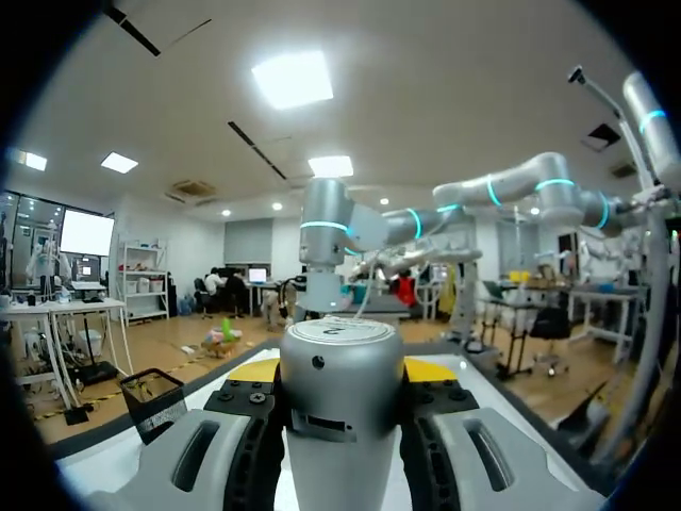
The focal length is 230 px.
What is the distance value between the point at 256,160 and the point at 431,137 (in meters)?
2.412

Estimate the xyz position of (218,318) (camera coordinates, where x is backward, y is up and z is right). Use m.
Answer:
(-4.248, -1.208, -2.764)

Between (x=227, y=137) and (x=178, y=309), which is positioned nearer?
(x=227, y=137)

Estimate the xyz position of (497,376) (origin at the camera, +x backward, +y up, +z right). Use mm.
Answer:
(-1522, -1030, 1380)

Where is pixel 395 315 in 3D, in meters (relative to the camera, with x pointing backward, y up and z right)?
(-1.497, -0.360, 0.339)

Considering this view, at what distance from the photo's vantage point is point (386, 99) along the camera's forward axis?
176.0 centimetres

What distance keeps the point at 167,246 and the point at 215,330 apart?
3122mm

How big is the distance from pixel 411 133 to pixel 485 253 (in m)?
3.615

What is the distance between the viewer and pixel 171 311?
3.882 meters

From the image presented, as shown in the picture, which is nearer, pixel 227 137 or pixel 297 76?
pixel 297 76

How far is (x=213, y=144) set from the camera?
2256 mm

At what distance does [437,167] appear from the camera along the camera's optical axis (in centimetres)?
309.4

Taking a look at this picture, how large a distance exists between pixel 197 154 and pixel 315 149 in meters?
1.716

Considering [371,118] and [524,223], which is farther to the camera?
[524,223]

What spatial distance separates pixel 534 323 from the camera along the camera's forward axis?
5.246 feet

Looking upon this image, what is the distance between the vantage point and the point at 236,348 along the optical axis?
8.575ft

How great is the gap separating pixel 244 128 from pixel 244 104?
428 millimetres

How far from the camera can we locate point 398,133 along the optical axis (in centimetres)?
234.5

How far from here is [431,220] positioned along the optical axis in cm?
65.9

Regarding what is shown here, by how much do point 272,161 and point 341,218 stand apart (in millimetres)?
3044

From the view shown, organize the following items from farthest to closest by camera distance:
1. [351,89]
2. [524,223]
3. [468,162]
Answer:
[524,223] → [468,162] → [351,89]

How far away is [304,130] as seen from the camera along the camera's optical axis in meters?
2.295

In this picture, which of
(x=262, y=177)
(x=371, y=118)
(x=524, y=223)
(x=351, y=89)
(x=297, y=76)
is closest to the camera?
(x=297, y=76)
